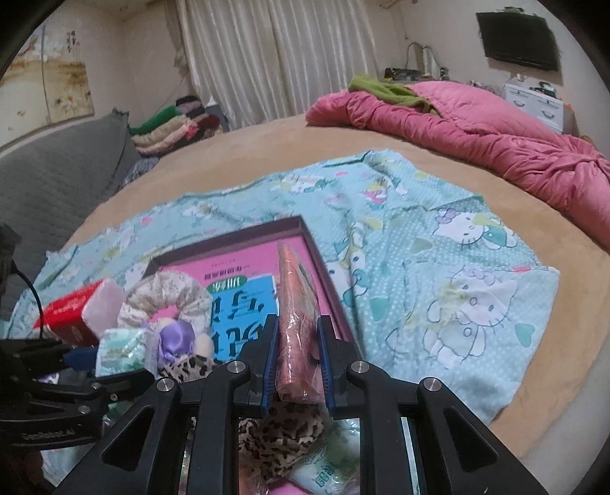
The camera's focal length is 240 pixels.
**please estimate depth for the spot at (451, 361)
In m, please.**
about 0.148 metres

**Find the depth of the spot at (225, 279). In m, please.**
about 0.271 metres

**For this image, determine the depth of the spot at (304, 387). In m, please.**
about 0.094 metres

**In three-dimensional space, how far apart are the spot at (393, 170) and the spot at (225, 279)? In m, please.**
about 0.351 metres

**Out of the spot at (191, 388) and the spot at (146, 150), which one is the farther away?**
the spot at (146, 150)

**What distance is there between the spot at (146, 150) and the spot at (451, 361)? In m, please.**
about 2.105 metres

